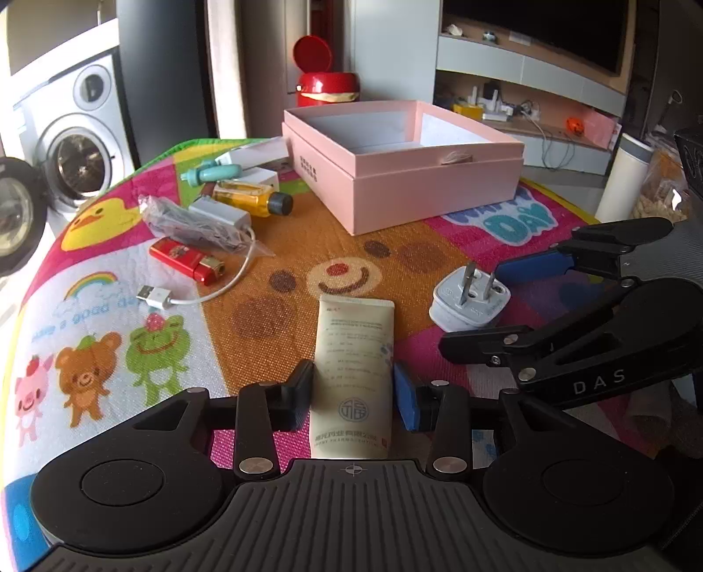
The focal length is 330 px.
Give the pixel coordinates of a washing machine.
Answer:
(75, 132)

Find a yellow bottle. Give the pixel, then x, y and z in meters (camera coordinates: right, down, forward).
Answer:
[253,200], at (-0.086, -0.077, 0.270)

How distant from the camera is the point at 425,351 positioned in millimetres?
180

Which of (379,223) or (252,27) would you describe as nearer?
(379,223)

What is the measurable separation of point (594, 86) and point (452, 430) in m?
2.665

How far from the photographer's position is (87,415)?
0.132 m

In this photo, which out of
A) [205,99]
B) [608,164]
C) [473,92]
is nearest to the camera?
[205,99]

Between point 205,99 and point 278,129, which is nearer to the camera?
point 205,99

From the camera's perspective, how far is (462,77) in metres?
1.697

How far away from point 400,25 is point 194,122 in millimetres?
1081

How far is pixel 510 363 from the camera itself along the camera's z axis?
0.414 feet

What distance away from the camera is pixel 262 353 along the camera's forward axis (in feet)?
0.584

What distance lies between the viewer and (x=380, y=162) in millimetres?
231

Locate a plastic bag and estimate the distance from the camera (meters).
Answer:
[189,225], 0.238 meters

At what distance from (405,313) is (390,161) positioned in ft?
0.379

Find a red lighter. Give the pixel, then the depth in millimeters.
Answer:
(187, 260), 222 millimeters

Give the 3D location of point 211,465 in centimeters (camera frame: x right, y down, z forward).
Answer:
(-3.0, 3.7, 5.7)

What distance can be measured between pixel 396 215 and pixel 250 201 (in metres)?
0.127

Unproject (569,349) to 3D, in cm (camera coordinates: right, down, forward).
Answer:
(8.1, 2.2, 10.2)

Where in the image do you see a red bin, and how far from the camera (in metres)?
(325,82), 1.040 metres

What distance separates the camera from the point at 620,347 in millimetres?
86

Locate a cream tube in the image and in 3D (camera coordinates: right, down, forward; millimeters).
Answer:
(354, 365), at (1, 34, 144)

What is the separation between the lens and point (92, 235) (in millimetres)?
270
